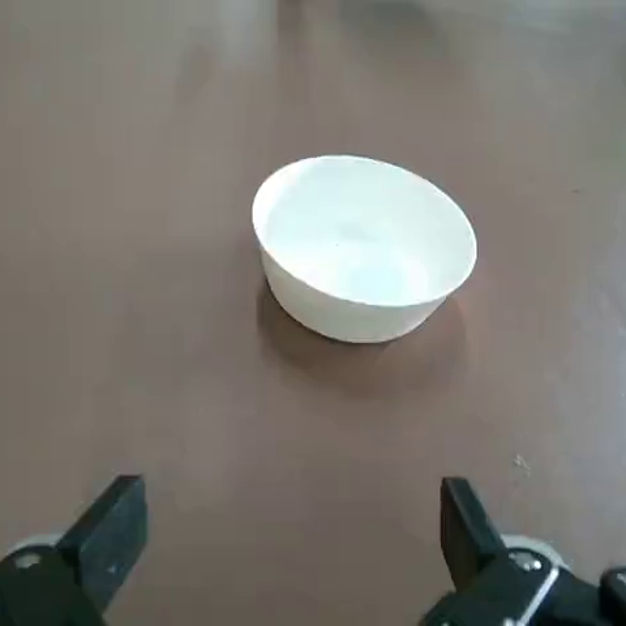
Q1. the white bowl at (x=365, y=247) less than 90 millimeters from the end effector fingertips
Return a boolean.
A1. false

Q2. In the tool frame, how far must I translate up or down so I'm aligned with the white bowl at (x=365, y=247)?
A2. up by 75 millimeters

